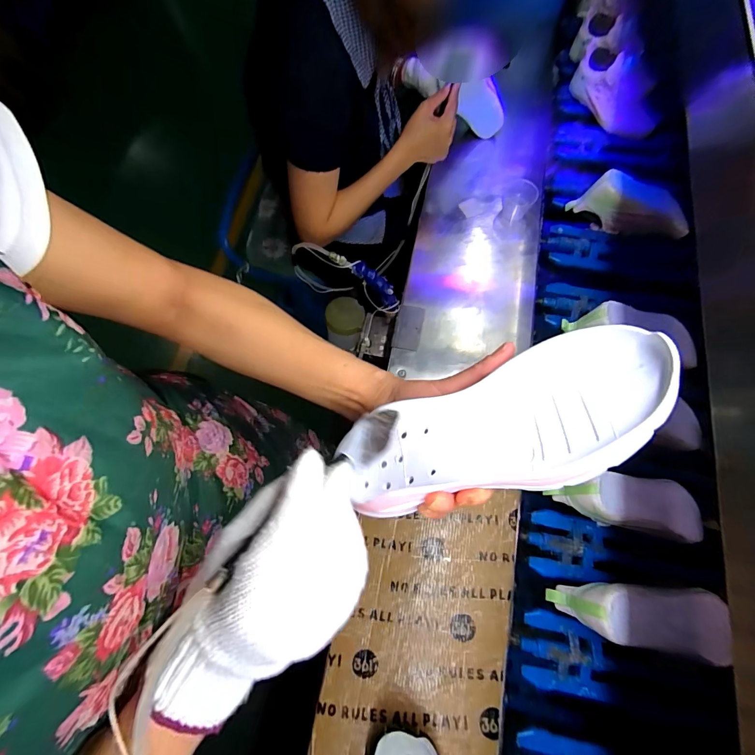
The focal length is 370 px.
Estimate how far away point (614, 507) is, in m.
0.492
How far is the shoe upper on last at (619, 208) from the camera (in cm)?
65.5
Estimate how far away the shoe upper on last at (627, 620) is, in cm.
49.1
